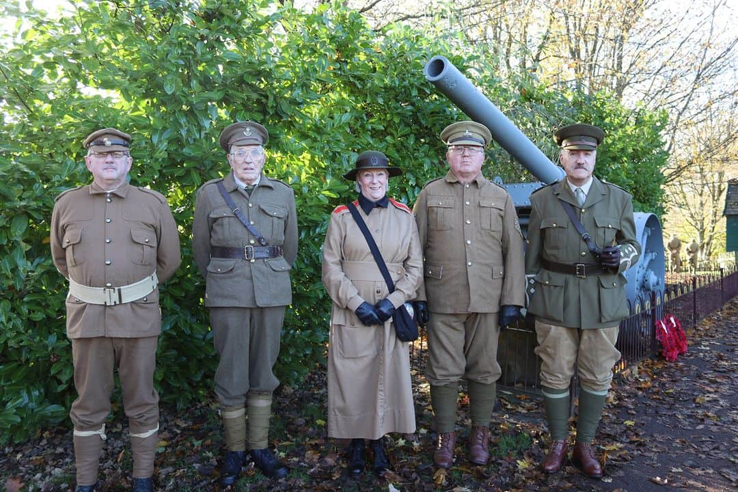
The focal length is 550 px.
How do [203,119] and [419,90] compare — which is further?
[419,90]

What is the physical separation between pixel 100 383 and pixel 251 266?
1018mm

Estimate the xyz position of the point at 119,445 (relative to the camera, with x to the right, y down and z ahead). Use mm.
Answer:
(-1775, 1420, 3895)

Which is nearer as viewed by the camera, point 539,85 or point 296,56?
point 296,56

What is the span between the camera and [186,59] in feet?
12.1

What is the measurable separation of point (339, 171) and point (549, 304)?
210 cm

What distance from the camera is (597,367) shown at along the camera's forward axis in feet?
11.3

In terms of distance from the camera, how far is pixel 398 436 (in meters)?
4.07

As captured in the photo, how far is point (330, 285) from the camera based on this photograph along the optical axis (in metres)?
3.32

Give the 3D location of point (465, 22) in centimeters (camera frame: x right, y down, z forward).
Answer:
(205, -478, 1167)

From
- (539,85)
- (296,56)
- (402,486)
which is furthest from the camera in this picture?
(539,85)

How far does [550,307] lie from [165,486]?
8.63 ft

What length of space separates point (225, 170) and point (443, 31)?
3.70 m

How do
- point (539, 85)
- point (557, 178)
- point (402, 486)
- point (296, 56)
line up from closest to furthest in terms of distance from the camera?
point (402, 486)
point (296, 56)
point (557, 178)
point (539, 85)

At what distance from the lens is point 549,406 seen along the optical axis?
354 centimetres

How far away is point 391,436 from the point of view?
4.07 metres

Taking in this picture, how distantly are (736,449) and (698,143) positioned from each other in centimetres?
1962

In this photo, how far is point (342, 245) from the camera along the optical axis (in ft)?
11.2

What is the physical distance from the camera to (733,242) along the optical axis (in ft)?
66.1

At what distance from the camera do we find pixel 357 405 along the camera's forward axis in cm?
338

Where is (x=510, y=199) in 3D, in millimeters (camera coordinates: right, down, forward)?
(947, -309, 3666)

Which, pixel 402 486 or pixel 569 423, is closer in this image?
pixel 402 486

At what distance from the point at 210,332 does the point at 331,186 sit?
147cm
